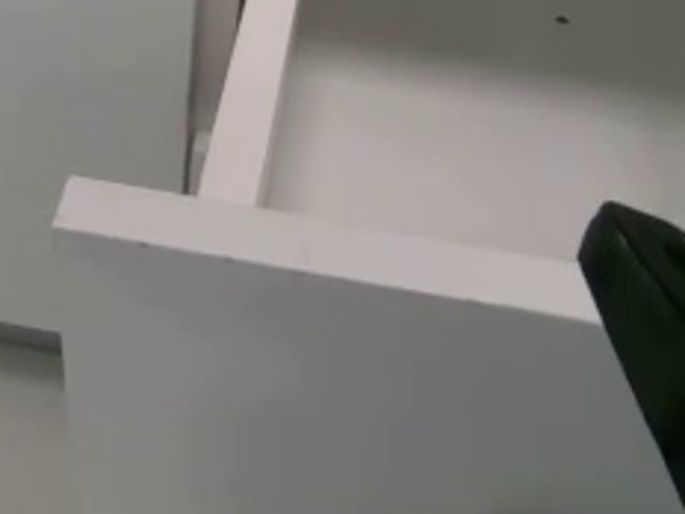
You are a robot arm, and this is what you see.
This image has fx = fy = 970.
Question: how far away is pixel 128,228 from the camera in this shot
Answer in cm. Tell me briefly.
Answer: The estimated depth of pixel 128,228 from the camera is 23.4 centimeters.

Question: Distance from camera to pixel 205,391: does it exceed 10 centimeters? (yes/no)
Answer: yes

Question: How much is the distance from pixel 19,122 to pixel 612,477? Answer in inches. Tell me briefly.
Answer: Pixel 19,122 and pixel 612,477 are 14.3 inches apart.

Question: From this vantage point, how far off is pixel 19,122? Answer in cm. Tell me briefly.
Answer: Along the camera's viewing axis, pixel 19,122 is 51.0 centimeters out.

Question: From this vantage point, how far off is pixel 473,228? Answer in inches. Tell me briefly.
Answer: Pixel 473,228 has a depth from the camera of 18.0 inches.

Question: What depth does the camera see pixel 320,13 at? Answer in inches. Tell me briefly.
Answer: Pixel 320,13 has a depth from the camera of 20.9 inches.

